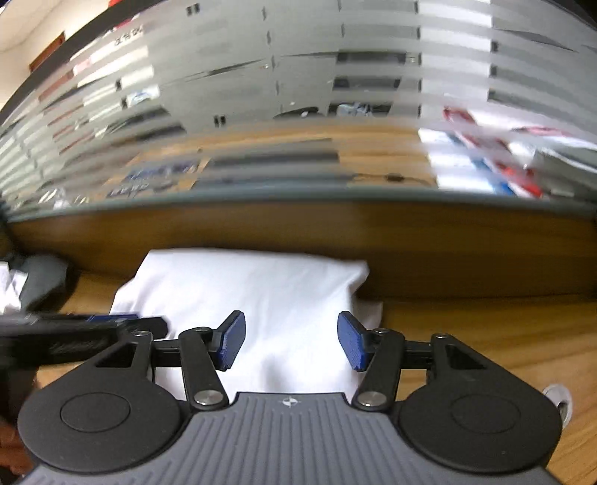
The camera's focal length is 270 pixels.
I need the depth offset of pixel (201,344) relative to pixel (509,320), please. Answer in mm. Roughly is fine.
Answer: -132 millimeters.
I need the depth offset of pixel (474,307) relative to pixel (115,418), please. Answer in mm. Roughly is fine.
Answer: 194 millimeters.
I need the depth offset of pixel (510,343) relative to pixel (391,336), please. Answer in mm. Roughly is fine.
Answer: 108 millimeters.
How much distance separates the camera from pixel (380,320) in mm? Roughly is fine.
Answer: 249 millimeters.
